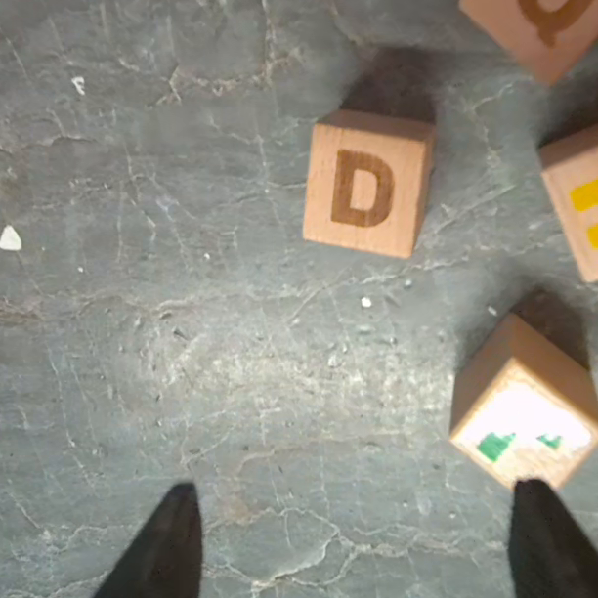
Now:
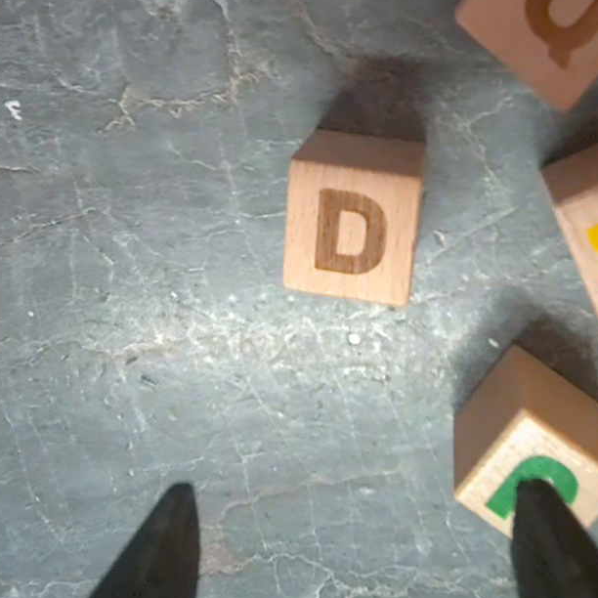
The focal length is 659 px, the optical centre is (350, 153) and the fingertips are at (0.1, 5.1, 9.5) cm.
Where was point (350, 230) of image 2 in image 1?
[362, 187]
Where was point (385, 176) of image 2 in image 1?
[394, 139]
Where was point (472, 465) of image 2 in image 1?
[468, 410]
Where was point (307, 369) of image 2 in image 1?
[322, 329]
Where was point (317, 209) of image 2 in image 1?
[334, 168]
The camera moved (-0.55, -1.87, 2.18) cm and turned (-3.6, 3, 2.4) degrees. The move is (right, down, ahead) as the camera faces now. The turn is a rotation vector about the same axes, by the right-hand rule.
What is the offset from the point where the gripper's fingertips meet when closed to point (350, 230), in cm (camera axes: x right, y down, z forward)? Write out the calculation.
Same point in image 1: (362, 187)
Lens distortion: small
With the camera's turn undone = (362, 187) rotated by (3.6, -3, -2.4) degrees = (328, 146)
Shift in y = 146 − 230 = -84 px
Pixels from centre = 146 − 153 = -7 px
Depth = (focal length × move down − pixels from centre × move ahead) / shift = (659 × (-1.87) − (-7) × 2.18) / (-84) = (-1232.33 − (-15.26)) / (-84) = -1217.07 / (-84) = 14.5 cm
Right of the camera = (x − centre x) × depth / focal length = (350 − 350) × 14.5 / 659 = 0.0 cm
Down from the camera = (y − centre y) × depth / focal length = (230 − 153) × 14.5 / 659 = 1.7 cm
From the fingertips = (right, down, depth) − fingertips = (0.0, 1.7, 14.5) − (0.1, 5.1, 9.5) = (-0.1, -3.4, 5.0) cm
Between the fingers? no
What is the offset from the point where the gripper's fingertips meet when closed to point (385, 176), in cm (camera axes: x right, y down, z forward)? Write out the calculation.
Same point in image 1: (394, 139)
Lens distortion: small
With the camera's turn undone = (394, 139) rotated by (3.6, -3, -2.4) degrees = (358, 96)
Shift in y = 96 − 176 = -80 px
Pixels from centre = 96 − 153 = -57 px
Depth = (focal length × move down − pixels from centre × move ahead) / shift = (659 × (-1.87) − (-57) × 2.18) / (-80) = (-1232.33 − (-124.26)) / (-80) = -1108.07 / (-80) = 13.9 cm
Right of the camera = (x − centre x) × depth / focal length = (385 − 350) × 13.9 / 659 = 0.7 cm
Down from the camera = (y − centre y) × depth / focal length = (176 − 153) × 13.9 / 659 = 0.5 cm
From the fingertips = (right, down, depth) − fingertips = (0.7, 0.5, 13.9) − (0.1, 5.1, 9.5) = (0.6, -4.6, 4.4) cm
Between the fingers? no
